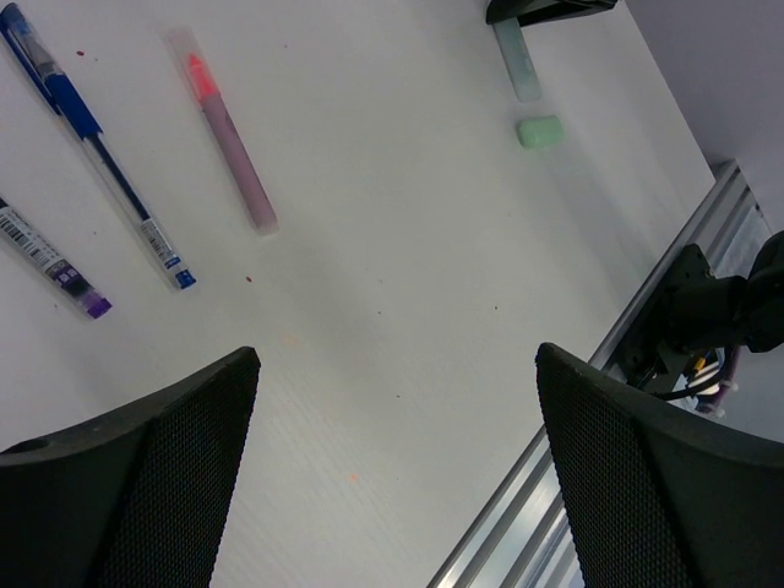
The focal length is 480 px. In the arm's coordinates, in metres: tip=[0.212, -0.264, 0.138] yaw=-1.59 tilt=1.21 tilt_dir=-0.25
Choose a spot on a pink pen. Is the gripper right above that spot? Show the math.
Pink pen: at (180, 37)
Going straight down, the gripper lands at: (271, 385)
Offset right in the picture ≈ -0.067 m
Offset up in the picture ≈ 0.186 m
Picture right, in the arm's axes = (cos(yaw), sin(yaw)) = (cos(-1.59), sin(-1.59)) = (-0.019, -1.000)
Picture up, in the arm's axes = (-sin(yaw), cos(yaw)) = (1.000, -0.019)
Move = offset right × picture right + offset up × picture up = -0.067 × (-0.019, -1.000) + 0.186 × (1.000, -0.019) = (0.187, 0.063) m
Target = tip + move = (0.212, -0.264) + (0.187, 0.063) = (0.399, -0.201) m
Length of the move = √(0.187² + 0.063²) = 0.197 m
Lined up (within 0.02 m)? 0.197 ≥ 0.02, so no
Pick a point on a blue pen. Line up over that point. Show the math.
Blue pen: at (39, 64)
Going straight down, the gripper lands at: (271, 385)
Offset right in the picture ≈ -0.122 m
Offset up in the picture ≈ 0.140 m
Picture right, in the arm's axes = (cos(yaw), sin(yaw)) = (cos(-1.59), sin(-1.59)) = (-0.019, -1.000)
Picture up, in the arm's axes = (-sin(yaw), cos(yaw)) = (1.000, -0.019)
Move = offset right × picture right + offset up × picture up = -0.122 × (-0.019, -1.000) + 0.140 × (1.000, -0.019) = (0.142, 0.119) m
Target = tip + move = (0.212, -0.264) + (0.142, 0.119) = (0.354, -0.145) m
Length of the move = √(0.142² + 0.119²) = 0.185 m
Lined up before moving (within 0.02 m)? 0.185 ≥ 0.02, so no
